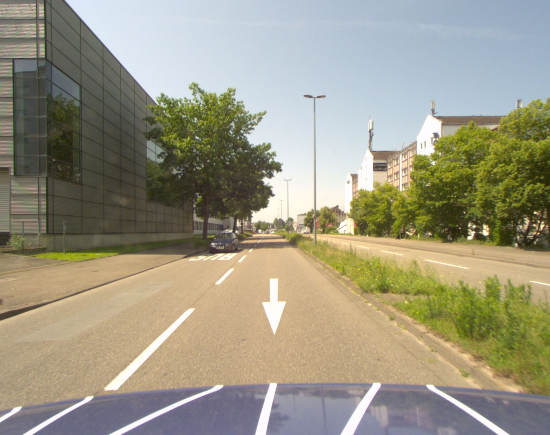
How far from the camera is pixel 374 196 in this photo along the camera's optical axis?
45.7 m

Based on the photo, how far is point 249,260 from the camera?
15.8 metres

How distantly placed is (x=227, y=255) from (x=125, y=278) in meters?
9.02

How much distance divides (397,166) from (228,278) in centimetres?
5959

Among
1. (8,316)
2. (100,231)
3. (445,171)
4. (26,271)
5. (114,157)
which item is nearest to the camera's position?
(8,316)

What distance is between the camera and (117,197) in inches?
996

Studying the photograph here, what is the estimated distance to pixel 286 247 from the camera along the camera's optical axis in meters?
25.1

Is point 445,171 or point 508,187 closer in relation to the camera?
point 508,187

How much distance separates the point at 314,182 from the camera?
2073cm

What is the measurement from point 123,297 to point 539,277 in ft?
43.2

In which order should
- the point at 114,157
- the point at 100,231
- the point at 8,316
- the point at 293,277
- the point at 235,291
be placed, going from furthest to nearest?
1. the point at 114,157
2. the point at 100,231
3. the point at 293,277
4. the point at 235,291
5. the point at 8,316

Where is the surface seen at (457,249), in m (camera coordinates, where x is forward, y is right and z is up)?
(21.09, 12.56, -2.27)

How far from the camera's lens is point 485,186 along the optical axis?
70.5 feet

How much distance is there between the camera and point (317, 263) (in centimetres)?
1304

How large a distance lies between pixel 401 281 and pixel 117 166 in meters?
25.1

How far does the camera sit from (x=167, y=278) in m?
10.8

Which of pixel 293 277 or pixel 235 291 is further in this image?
pixel 293 277

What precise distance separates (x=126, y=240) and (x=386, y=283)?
25.4 metres

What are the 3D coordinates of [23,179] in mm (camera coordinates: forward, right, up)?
(17255, -14167, 2072)

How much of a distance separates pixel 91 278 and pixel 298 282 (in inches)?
287

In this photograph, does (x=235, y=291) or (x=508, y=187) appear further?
(x=508, y=187)

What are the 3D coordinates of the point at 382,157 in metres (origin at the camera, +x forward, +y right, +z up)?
(68.12, 23.56, 12.97)

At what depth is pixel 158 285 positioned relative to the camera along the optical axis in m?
9.56
